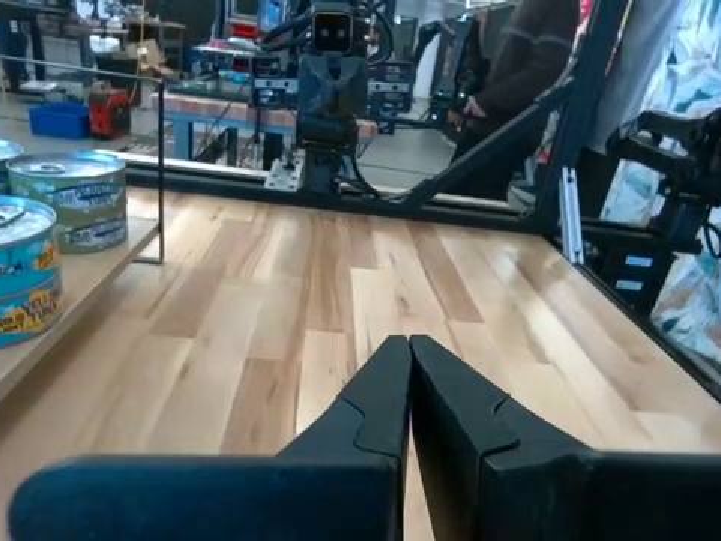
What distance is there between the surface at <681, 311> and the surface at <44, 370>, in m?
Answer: I get 2.67 meters.
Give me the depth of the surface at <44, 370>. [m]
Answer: Roughly 0.34 meters.
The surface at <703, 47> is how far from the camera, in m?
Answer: It's about 2.41 meters away.
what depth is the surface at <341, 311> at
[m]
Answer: Depth: 0.47 meters.
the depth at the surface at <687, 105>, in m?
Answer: About 2.51 meters.
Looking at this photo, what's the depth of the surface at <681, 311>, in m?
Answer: I'd estimate 2.33 meters.
